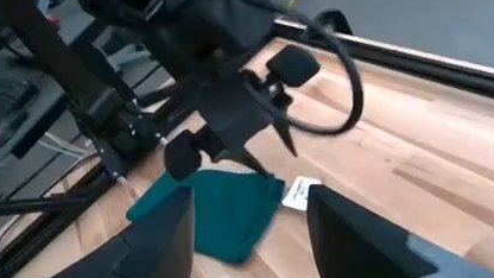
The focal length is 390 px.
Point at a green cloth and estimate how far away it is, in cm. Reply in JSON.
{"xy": [238, 198], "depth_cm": 52.9}
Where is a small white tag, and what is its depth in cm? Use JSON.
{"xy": [296, 200], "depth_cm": 48.9}
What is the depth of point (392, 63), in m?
0.555
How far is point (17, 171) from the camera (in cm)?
314.6
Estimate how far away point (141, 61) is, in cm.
331.7
